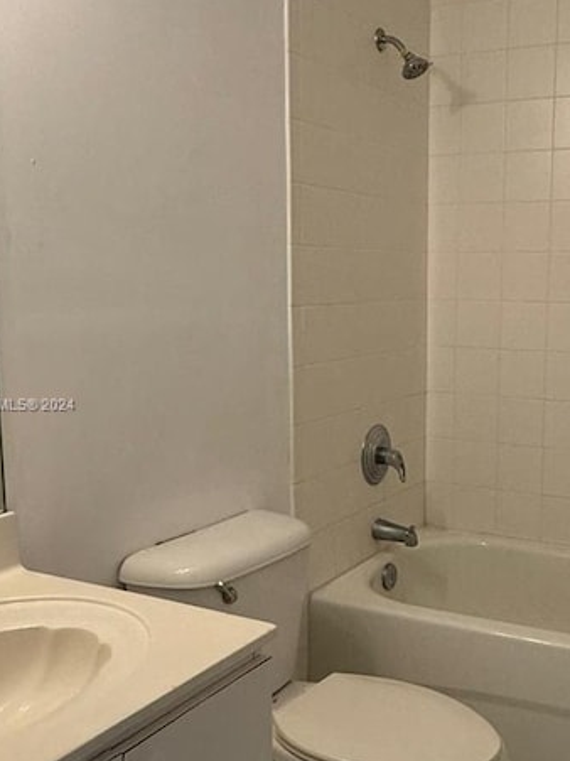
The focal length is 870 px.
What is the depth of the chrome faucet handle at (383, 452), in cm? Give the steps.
Opposite edges: (376, 424), (376, 487)
Actual size ≈ 18.0 cm
Size in the image = 487 − 424 = 63 px
Depth = focal length × actual size ÷ size in the image = 870 × 18.0 ÷ 63 = 248.6 cm
